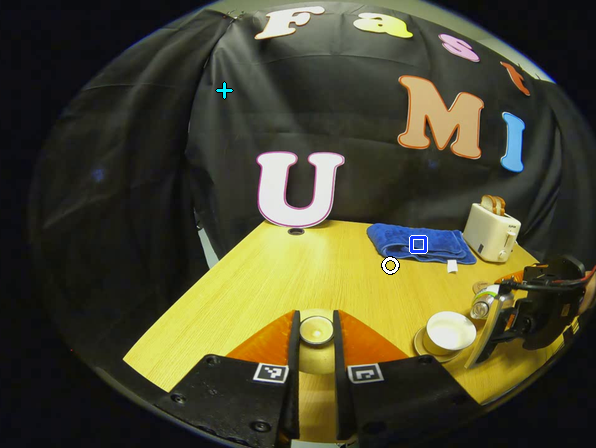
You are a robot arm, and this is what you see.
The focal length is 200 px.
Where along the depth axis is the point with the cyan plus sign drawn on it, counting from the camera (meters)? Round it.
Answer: 0.55
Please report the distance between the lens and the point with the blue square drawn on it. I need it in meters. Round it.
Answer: 0.49
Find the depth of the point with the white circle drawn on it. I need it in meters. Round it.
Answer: 0.44
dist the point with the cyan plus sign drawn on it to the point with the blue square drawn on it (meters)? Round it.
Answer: 0.90
